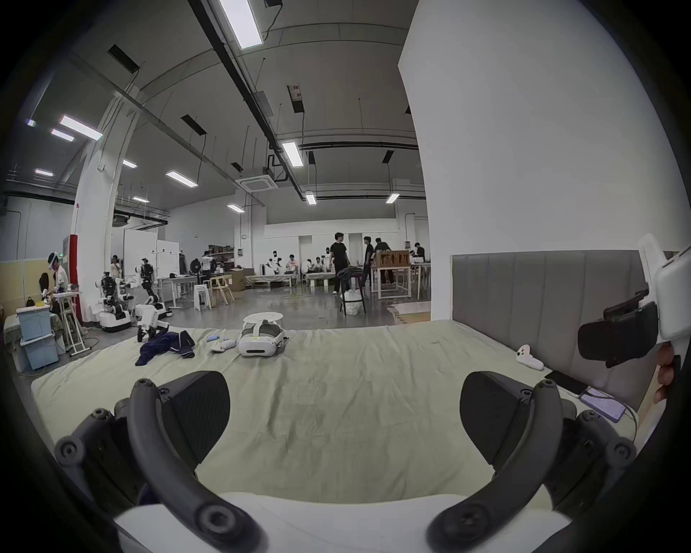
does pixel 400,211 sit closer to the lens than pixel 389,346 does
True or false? False
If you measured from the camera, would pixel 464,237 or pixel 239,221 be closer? Pixel 464,237
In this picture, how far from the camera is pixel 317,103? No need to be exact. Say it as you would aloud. Four hundred twenty-four centimetres
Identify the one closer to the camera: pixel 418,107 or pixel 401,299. Pixel 418,107
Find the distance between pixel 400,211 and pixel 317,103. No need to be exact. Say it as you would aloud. Five hundred fourteen centimetres
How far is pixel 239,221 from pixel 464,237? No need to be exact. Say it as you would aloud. Eight hundred forty-eight centimetres
